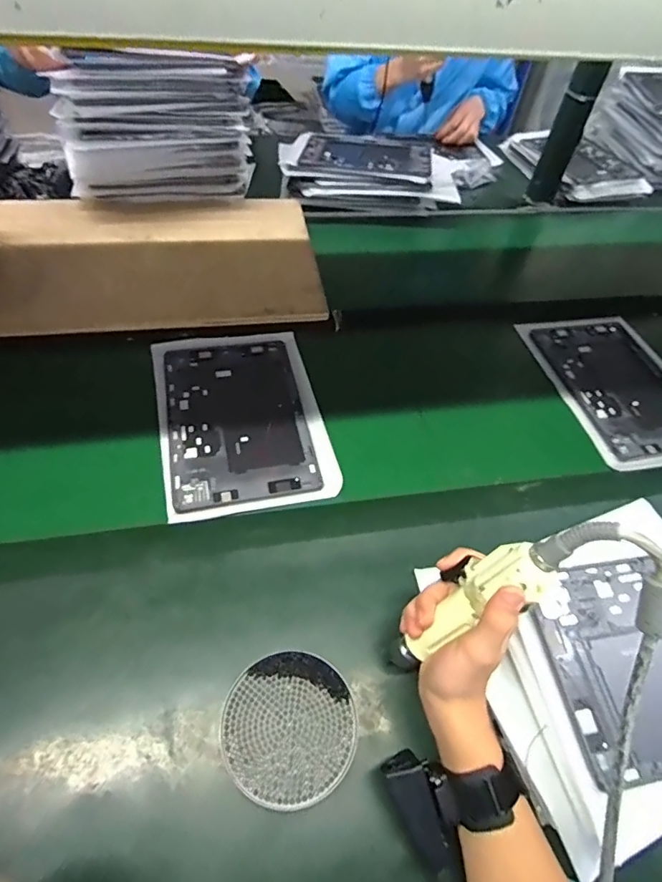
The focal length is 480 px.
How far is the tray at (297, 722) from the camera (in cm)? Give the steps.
Edges: (288, 651), (288, 812)
True size ~ 13.8 cm
Size in pixels = 812 - 651 = 161 px
Distance from the camera = focal length * true size / size in pixels = 480 * 13.8 / 161 = 41.1 cm
